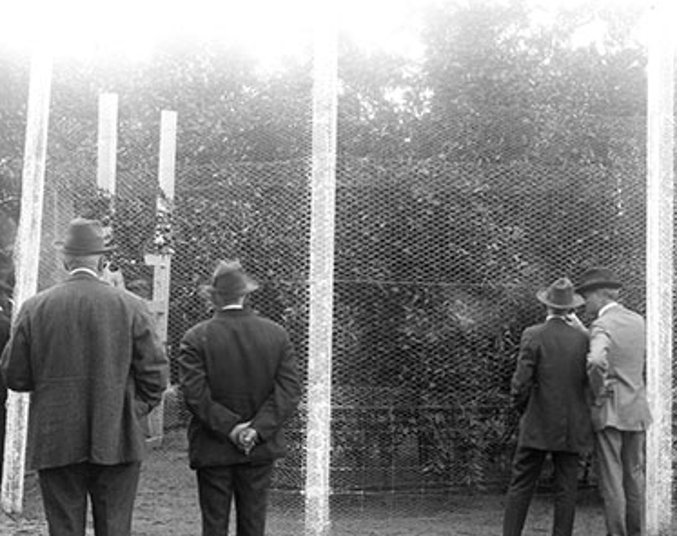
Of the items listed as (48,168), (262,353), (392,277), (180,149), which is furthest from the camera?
(180,149)

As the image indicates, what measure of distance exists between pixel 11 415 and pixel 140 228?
5.61 feet

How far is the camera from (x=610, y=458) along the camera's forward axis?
607cm

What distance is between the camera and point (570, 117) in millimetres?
8074

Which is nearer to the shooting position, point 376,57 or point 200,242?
point 200,242

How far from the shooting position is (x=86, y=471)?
4619 millimetres

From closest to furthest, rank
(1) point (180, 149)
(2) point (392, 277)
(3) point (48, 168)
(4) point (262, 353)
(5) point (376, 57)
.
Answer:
(4) point (262, 353)
(2) point (392, 277)
(3) point (48, 168)
(1) point (180, 149)
(5) point (376, 57)

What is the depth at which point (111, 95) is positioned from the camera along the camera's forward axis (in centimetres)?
940

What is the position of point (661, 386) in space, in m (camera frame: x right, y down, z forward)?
(2.28, 0.83, 6.46)

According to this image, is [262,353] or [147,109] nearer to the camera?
[262,353]

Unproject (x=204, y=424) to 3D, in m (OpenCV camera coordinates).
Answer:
(-0.69, 0.80, 4.93)

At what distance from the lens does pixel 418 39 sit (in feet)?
41.9

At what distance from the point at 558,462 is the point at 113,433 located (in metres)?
2.87

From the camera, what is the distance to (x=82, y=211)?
802 centimetres

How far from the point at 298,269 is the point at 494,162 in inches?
79.5

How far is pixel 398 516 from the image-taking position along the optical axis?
7.15m

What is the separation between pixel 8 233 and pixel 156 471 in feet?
8.28

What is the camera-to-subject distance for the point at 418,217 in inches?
276

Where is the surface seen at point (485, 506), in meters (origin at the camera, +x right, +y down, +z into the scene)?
(1.18, 1.91, 7.45)

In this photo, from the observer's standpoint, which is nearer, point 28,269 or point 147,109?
point 28,269

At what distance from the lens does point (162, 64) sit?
13.5 m

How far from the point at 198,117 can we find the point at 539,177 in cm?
496

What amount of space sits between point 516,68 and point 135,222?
385cm
